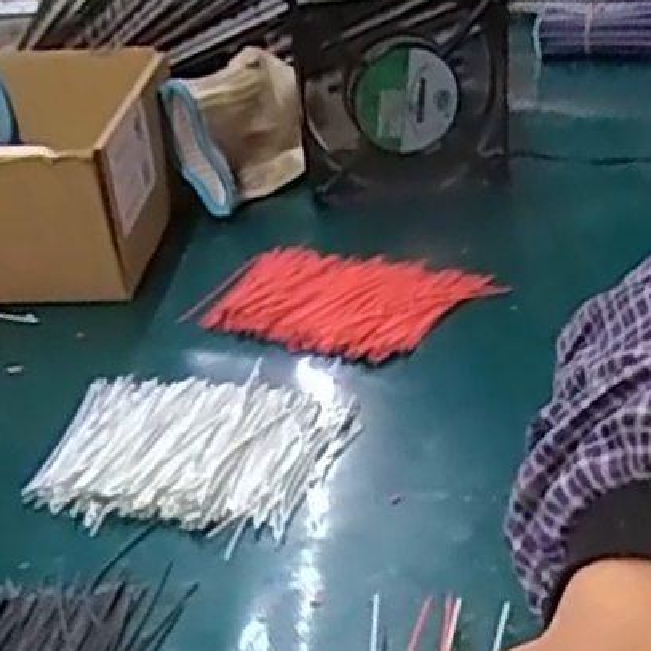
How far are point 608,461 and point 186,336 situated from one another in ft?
0.91

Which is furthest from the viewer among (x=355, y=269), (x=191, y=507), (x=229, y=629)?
(x=355, y=269)

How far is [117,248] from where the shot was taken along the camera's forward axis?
55.8cm

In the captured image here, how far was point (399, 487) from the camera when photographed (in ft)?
1.34

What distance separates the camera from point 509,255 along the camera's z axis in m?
0.57

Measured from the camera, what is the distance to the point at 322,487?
0.41m

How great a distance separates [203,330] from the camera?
20.88 inches

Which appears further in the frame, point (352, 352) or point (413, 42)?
point (413, 42)

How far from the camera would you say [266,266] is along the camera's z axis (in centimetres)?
57.2

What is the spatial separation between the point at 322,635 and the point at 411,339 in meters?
0.19

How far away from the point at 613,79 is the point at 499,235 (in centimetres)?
31.6

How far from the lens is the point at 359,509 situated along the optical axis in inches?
15.61

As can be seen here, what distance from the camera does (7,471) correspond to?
444 millimetres

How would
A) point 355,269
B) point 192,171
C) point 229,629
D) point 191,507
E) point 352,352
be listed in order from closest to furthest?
point 229,629
point 191,507
point 352,352
point 355,269
point 192,171

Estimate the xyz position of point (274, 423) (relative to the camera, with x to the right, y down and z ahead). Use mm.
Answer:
(-21, 41, 449)

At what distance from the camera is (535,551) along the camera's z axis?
31.8cm

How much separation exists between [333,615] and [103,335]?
0.24m

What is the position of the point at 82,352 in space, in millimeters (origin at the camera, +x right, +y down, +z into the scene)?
(-116, 14, 522)

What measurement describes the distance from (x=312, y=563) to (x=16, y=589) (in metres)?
0.10

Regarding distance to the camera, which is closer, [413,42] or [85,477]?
[85,477]

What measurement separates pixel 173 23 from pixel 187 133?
0.13 meters

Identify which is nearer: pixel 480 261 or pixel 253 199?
pixel 480 261

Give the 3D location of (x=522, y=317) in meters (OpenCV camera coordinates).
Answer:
(0.095, -0.003, 0.514)
